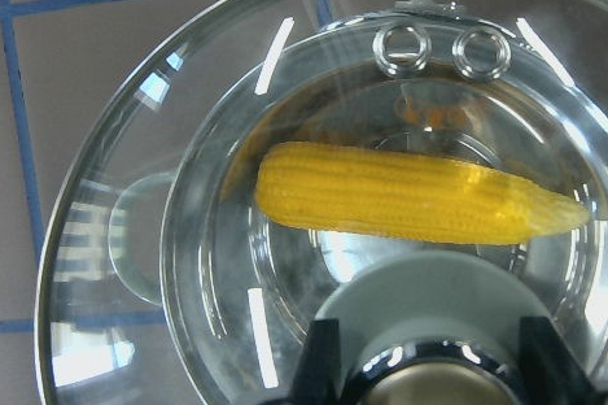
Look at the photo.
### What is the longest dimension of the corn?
Approx. 0.139 m.

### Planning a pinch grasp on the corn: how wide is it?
Approx. 0.035 m.

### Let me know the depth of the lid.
Approx. 0.228 m.

